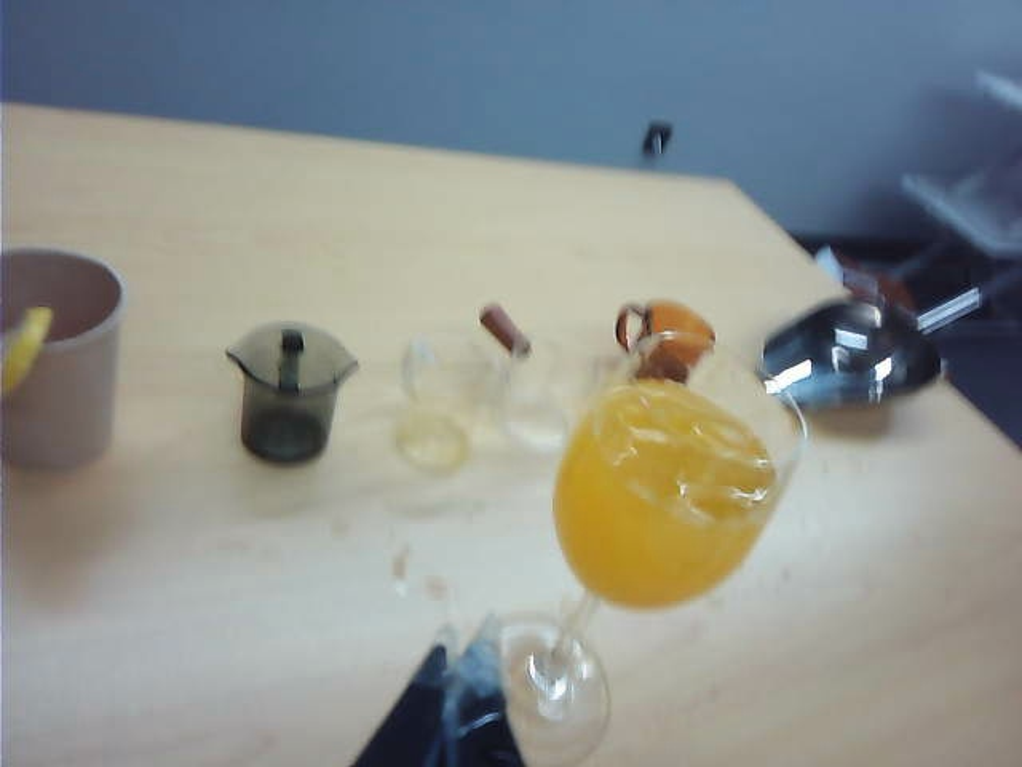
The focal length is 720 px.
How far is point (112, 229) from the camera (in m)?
0.538
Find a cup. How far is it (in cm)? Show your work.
Pixel: (58, 414)
Edges: (62, 251), (62, 467)
Span in pixels = 467 − 251 = 216 px
Physical span ≈ 10.9 cm
Distance = focal length × physical span ÷ span in pixels = 720 × 10.9 ÷ 216 = 36.3 cm
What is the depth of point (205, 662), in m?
0.326
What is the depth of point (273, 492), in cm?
40.5
